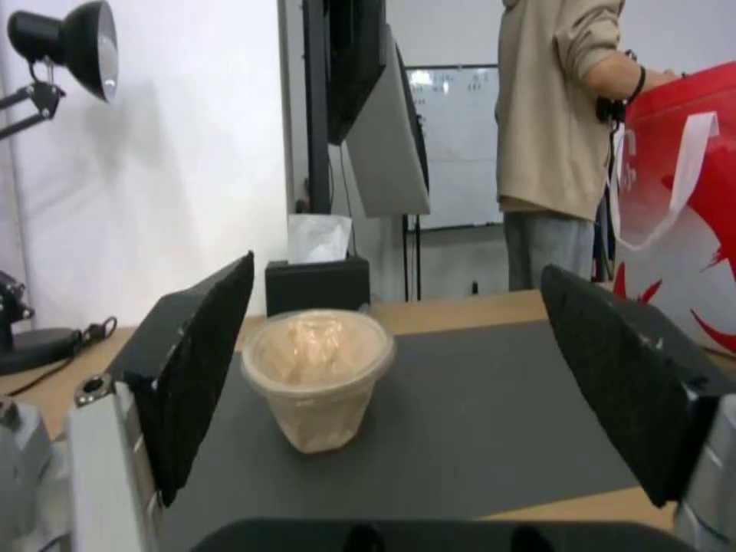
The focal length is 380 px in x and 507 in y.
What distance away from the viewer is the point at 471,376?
1.669 feet

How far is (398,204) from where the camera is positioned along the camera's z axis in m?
2.050

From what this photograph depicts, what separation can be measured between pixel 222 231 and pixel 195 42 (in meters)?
0.303

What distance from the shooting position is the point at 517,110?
1.259m

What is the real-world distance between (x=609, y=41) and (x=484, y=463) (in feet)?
3.616

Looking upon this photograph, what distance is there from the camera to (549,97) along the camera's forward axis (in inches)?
46.91

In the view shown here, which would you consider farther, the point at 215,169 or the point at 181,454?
the point at 215,169

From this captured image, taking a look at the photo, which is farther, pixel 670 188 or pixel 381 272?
pixel 381 272

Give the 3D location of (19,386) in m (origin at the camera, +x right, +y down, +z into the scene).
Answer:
(-0.510, 0.119, 0.539)

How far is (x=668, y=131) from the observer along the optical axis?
48.8 cm

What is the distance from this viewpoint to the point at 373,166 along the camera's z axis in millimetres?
2046

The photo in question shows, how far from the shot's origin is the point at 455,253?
319.1 centimetres

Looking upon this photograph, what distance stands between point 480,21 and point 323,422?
132.59 inches

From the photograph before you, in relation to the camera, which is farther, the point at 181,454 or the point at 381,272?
the point at 381,272

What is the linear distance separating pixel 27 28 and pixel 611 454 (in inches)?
35.28

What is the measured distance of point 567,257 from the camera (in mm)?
1240

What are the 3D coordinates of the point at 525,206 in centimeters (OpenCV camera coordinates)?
(54.0, -18.2, 128.2)

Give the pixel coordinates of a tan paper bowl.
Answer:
(315, 374)

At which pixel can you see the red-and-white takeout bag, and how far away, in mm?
(682, 200), 459 mm
